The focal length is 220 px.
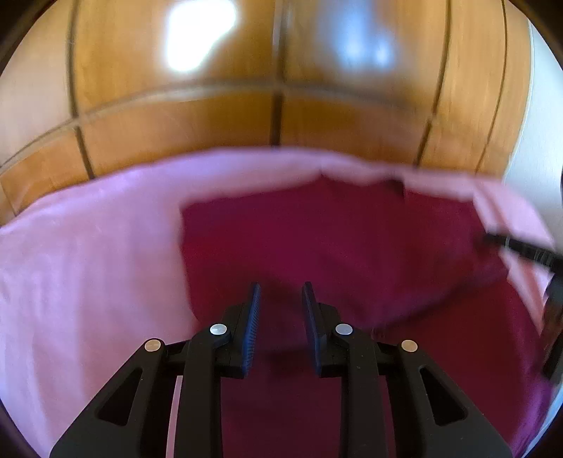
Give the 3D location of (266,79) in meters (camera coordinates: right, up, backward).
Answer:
(-0.026, 0.262, -0.301)

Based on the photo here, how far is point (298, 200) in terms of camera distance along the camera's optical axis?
233 millimetres

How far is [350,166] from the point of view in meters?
0.382

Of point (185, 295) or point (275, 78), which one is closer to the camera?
point (185, 295)

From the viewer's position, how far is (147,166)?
319 millimetres

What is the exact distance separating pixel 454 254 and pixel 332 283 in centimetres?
16.6

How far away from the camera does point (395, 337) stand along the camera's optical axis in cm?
14.3

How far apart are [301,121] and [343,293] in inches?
12.97

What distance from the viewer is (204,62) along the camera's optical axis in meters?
0.255

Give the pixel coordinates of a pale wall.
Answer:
(538, 141)

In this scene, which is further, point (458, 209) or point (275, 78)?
point (275, 78)

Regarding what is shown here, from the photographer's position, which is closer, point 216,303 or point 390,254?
point 216,303

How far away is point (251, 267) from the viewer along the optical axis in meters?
0.171

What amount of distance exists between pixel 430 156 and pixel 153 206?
2.131 feet

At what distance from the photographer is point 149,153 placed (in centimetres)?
33.3

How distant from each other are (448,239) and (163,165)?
0.441 meters

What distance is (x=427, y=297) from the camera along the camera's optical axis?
163 mm

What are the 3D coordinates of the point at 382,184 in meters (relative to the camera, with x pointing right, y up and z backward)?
(0.157, 0.077, -0.309)
